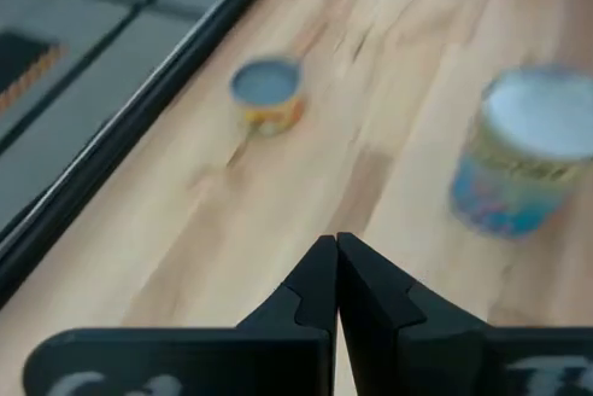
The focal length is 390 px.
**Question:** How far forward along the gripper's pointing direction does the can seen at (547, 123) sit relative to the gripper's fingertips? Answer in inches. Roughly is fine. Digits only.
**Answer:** 4

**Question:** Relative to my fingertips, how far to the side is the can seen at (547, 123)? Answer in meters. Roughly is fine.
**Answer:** 0.12 to the right

